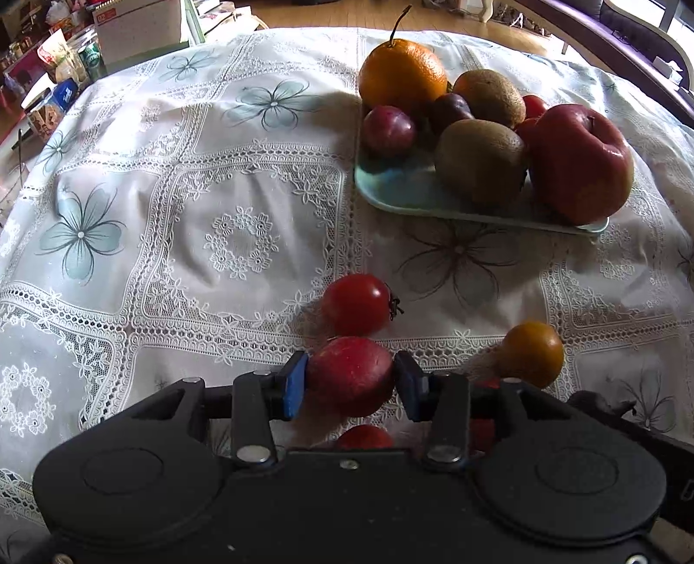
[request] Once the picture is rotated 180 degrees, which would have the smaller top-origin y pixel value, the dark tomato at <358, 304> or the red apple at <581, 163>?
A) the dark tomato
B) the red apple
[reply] A) the dark tomato
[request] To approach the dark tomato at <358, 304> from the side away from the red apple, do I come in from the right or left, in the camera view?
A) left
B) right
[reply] A) left
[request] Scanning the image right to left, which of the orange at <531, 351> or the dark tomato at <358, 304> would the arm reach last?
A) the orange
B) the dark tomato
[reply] B) the dark tomato
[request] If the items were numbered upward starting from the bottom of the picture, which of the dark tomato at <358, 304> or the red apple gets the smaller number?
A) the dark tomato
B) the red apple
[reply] A) the dark tomato
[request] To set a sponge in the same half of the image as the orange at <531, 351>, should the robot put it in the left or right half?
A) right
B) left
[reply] A) right
